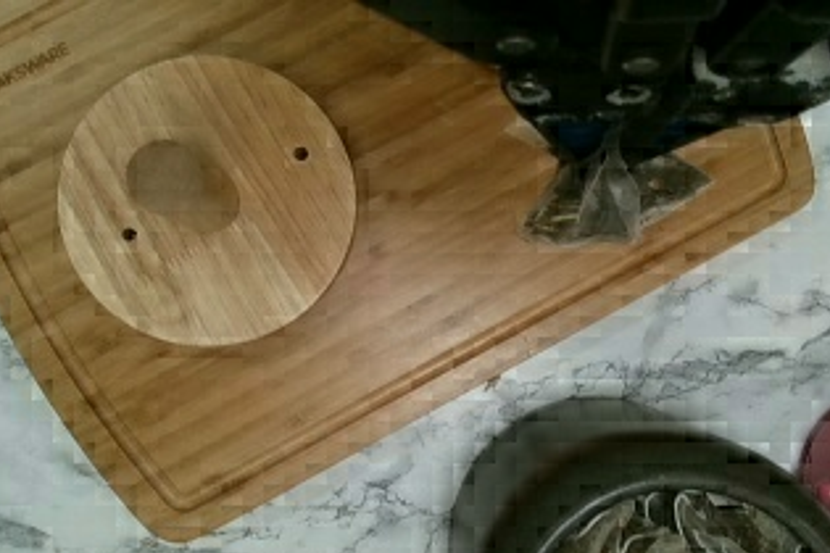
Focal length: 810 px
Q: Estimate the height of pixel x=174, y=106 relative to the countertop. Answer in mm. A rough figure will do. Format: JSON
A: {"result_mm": 43}
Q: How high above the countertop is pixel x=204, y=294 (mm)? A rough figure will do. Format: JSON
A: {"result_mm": 44}
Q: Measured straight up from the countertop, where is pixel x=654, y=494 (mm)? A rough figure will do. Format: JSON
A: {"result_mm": 141}
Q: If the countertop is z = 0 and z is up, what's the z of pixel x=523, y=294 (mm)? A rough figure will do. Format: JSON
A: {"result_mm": 16}
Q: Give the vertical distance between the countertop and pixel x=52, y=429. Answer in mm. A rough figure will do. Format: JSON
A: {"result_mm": 0}
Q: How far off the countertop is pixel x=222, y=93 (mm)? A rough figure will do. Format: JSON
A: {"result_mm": 45}
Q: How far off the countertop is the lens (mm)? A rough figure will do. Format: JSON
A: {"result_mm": 442}
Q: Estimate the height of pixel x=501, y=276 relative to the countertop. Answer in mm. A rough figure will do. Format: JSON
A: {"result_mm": 17}
